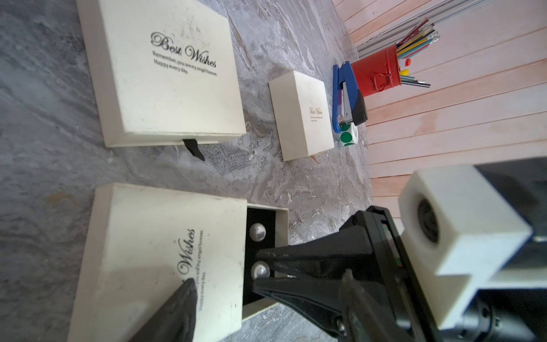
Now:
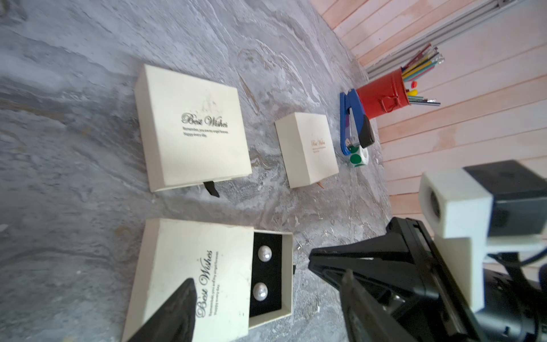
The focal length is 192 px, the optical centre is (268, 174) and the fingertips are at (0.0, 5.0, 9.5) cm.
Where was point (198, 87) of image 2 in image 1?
[176, 2]
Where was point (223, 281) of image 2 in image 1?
[210, 267]
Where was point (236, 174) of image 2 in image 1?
[227, 132]
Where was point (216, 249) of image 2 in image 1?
[201, 227]
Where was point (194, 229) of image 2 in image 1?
[169, 200]
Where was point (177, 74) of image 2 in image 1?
out of view
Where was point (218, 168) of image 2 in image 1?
[204, 120]
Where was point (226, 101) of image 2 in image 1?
[214, 32]
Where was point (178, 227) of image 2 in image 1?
[144, 196]
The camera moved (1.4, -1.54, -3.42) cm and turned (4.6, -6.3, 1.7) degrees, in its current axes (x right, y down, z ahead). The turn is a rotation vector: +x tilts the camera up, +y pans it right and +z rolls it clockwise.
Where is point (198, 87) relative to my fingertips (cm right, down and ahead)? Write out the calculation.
Same point in image 1: (176, 2)
Lens distortion: small
Without the rotation = (176, 2) rotated by (-4.6, 6.3, -1.7) degrees = (201, 37)
Disparity in y = 37 − 87 = -50 px
Pixels from centre = 37 − 174 = -137 px
Depth = (focal length × move down − pixels from centre × move ahead) ÷ disparity = (192 × (-1.54) − (-137) × (-3.42)) ÷ (-50) = (-295.68 − 468.54) ÷ (-50) = -764.22 ÷ (-50) = 15.3 cm
Right of the camera ≈ -5.5 cm
Down from the camera ≈ -6.5 cm
Offset = (right, down, depth) − fingertips = (-5.5, -6.5, 15.3) − (0.0, 5.0, 9.5) = (-5.5, -11.5, 5.8) cm
Between the fingers? no
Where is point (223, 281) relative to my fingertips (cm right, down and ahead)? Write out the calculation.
Same point in image 1: (210, 267)
Lens distortion: small
Without the rotation = (210, 267) rotated by (-4.6, 6.3, -1.7) degrees = (233, 285)
Disparity in x = 233 − 223 = 10 px
Pixels from centre = 233 − 268 = -35 px
Depth = (focal length × move right − pixels from centre × move ahead) ÷ disparity = (192 × 1.4 − (-35) × (-3.42)) ÷ 10 = (268.8 − 119.7) ÷ 10 = 149.1 ÷ 10 = 14.9 cm
Right of the camera ≈ -3.5 cm
Down from the camera ≈ 7.7 cm
Offset = (right, down, depth) − fingertips = (-3.5, 7.7, 14.9) − (0.0, 5.0, 9.5) = (-3.5, 2.7, 5.4) cm
Between the fingers? no
